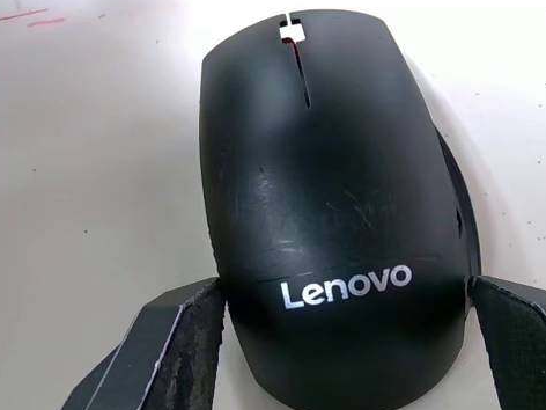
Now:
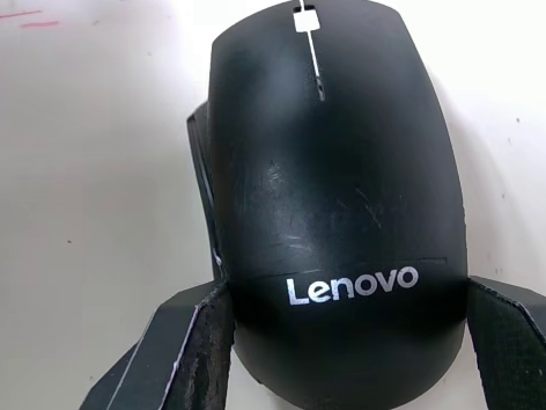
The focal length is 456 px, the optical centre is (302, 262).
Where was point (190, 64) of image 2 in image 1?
[199, 50]
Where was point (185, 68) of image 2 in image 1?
[195, 55]
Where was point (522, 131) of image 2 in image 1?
out of view
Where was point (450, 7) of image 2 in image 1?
out of view
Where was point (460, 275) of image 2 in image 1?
on the gripper
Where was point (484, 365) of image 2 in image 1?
on the gripper
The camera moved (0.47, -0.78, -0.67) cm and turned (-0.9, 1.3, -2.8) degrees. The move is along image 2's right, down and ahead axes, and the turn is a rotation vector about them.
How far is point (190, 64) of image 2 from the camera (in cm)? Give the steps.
Match in image 1: (199, 50)
Lens distortion: small
With the camera's turn undone = (199, 50) rotated by (0.9, -1.3, 2.8) degrees = (198, 35)
Shift in y = 35 - 64 = -29 px
Pixels from centre = 35 - 262 = -227 px
Depth = (focal length * move down - pixels from centre * move ahead) / shift = (456 * (-0.78) - (-227) * (-0.67)) / (-29) = (-355.68 - 152.09) / (-29) = -507.77 / (-29) = 17.5 cm
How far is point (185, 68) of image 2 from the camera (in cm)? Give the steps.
Match in image 1: (195, 55)
Lens distortion: small
With the camera's turn undone = (195, 55) rotated by (0.9, -1.3, 2.8) degrees = (194, 40)
Shift in y = 40 - 68 = -28 px
Pixels from centre = 40 - 262 = -222 px
Depth = (focal length * move down - pixels from centre * move ahead) / shift = (456 * (-0.78) - (-222) * (-0.67)) / (-28) = (-355.68 - 148.74) / (-28) = -504.42 / (-28) = 18.0 cm
